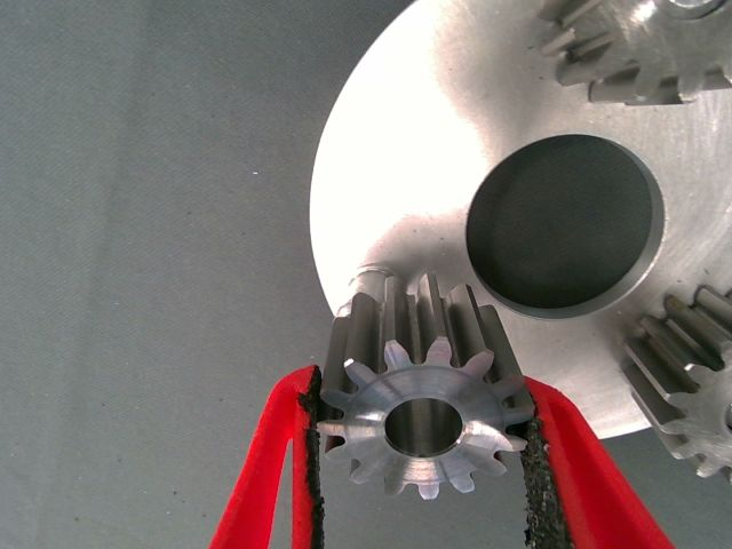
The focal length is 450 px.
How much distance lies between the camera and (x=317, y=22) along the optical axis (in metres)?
0.11

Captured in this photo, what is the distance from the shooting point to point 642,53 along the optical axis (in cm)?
7.7

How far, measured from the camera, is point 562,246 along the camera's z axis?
12.3 cm

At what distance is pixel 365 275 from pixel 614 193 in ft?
0.23

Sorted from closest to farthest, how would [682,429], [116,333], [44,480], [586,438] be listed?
[586,438] < [682,429] < [116,333] < [44,480]

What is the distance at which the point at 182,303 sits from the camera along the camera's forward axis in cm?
14.5

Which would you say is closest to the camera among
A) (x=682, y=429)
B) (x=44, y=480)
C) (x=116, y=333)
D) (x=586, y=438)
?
(x=586, y=438)

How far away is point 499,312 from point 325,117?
0.07 m

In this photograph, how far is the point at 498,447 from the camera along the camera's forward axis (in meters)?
0.09

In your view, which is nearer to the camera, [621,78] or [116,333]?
[621,78]

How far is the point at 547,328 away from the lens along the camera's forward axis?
0.13m

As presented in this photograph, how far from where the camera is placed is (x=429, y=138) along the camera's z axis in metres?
0.11

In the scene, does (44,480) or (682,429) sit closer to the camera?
(682,429)

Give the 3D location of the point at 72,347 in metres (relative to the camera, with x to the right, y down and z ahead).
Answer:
(-0.107, 0.024, 0.156)

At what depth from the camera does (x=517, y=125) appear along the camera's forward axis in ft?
0.35

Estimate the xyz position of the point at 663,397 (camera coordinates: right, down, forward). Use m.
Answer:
(0.068, 0.028, 0.104)

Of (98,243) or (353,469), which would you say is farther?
(98,243)

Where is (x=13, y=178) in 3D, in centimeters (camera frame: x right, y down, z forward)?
(-11.2, -3.1, 13.6)

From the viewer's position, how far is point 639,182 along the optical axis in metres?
0.12

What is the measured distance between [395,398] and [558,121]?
7.7 centimetres

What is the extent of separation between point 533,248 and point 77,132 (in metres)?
0.14

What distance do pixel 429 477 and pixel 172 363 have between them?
0.344ft

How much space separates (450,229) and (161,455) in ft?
0.46
